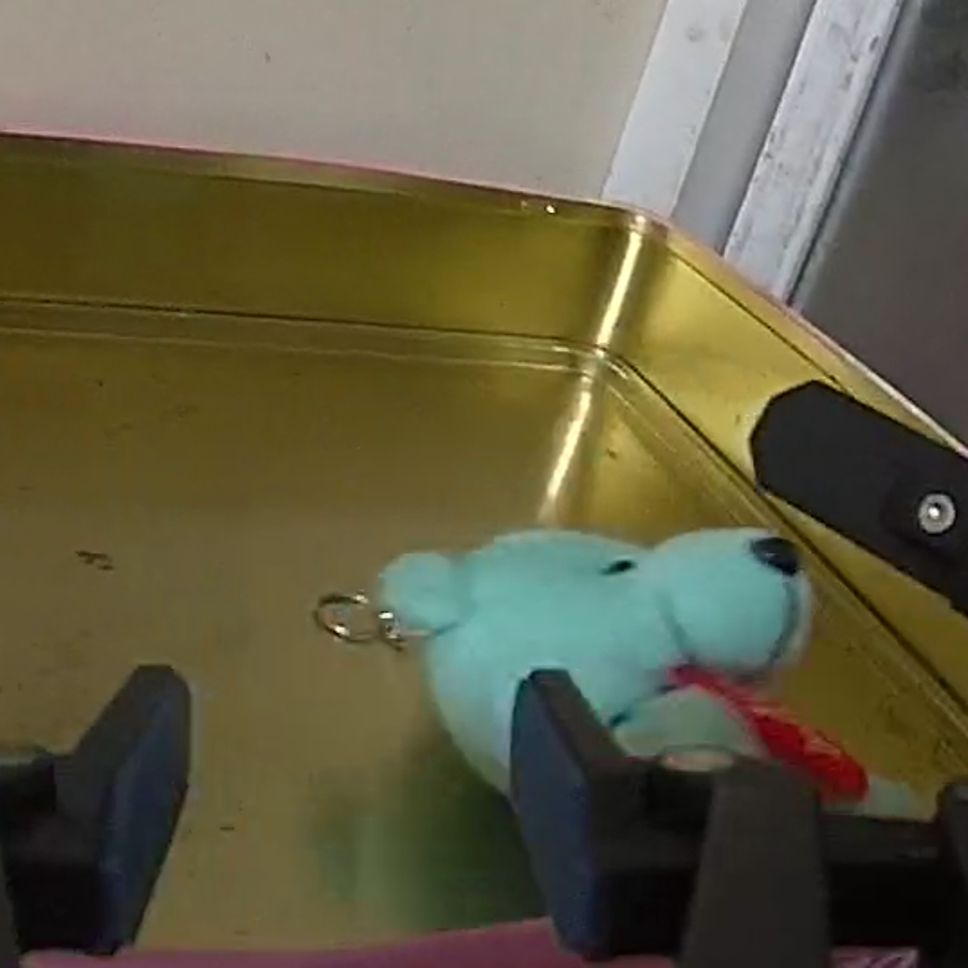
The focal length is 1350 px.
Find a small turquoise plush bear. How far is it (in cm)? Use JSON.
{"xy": [624, 622], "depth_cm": 24.5}
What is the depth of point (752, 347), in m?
0.425
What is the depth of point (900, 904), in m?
0.090
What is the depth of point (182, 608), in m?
0.315
